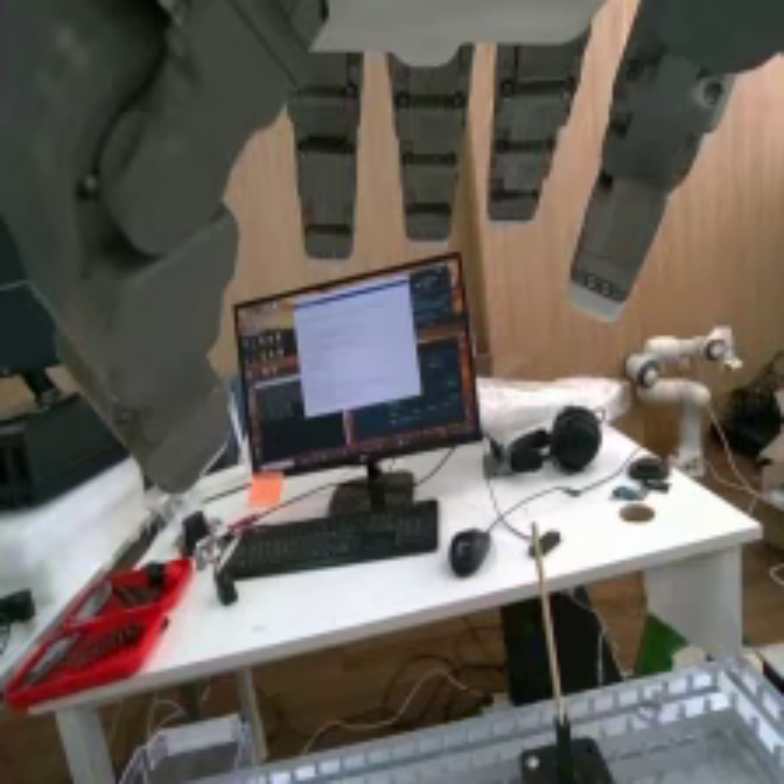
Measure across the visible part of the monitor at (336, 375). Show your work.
Physical span ≈ 52.3 cm
Endpoints: (246, 387), (472, 359)
Apparent span = sqrt((472 - 246)^2 + (387 - 359)^2) = 228 px
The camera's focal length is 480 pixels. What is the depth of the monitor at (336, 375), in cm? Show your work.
Distance = focal length * physical span / apparent span = 480 * 52.3 / 228 = 110.1 cm
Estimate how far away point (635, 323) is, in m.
2.580
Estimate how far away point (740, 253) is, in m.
2.597
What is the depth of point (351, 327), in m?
1.086
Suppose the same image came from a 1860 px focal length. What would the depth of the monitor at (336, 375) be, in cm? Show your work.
Distance = focal length * physical span / apparent span = 1860 * 52.3 / 228 = 426.7 cm
